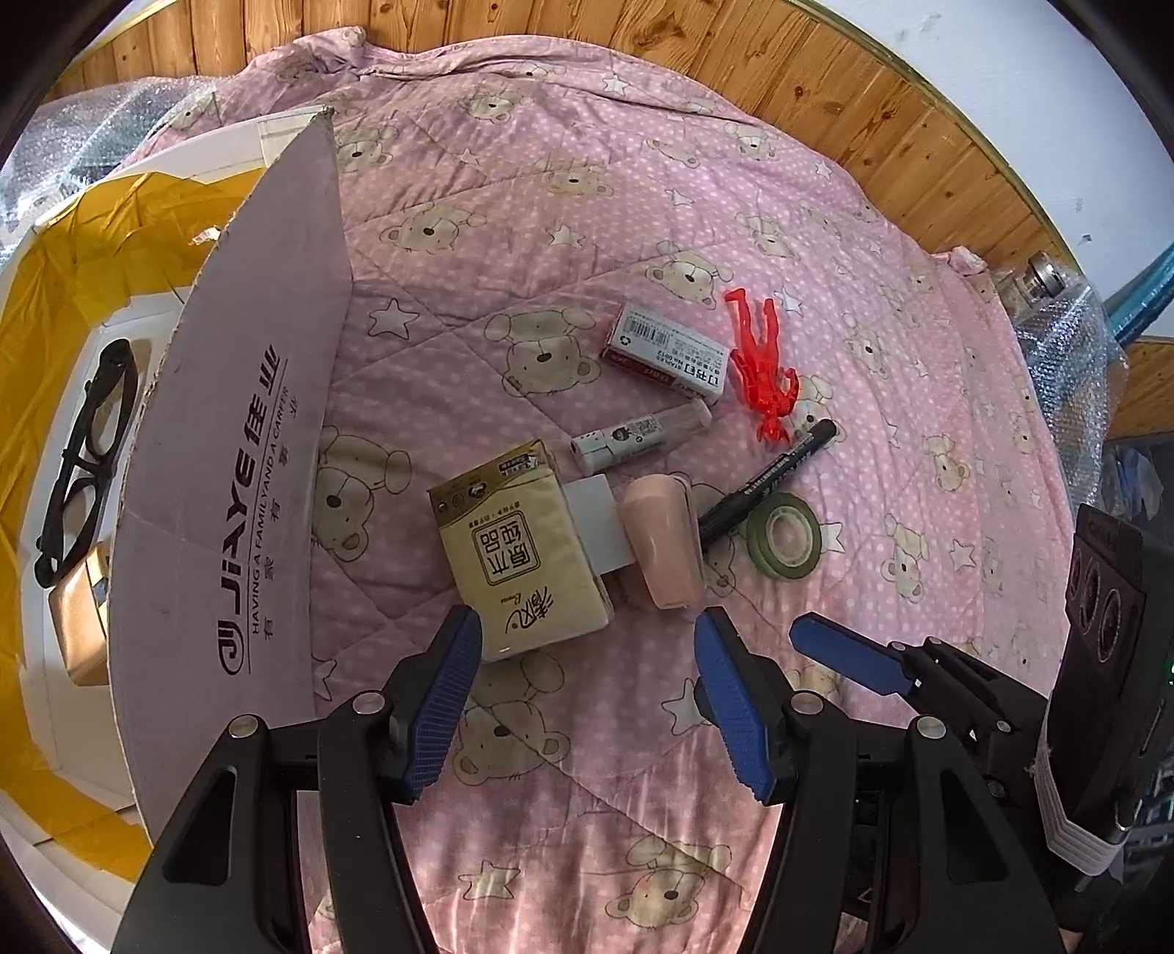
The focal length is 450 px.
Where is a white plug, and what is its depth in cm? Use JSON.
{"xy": [602, 525], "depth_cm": 19.2}
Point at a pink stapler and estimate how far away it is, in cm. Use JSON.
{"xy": [660, 543], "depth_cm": 18.3}
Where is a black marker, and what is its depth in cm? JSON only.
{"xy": [771, 478], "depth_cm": 23.1}
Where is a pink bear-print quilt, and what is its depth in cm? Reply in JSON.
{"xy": [557, 183], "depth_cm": 28.5}
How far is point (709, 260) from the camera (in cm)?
29.5
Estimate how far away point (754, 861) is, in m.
0.17
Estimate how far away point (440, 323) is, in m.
0.22
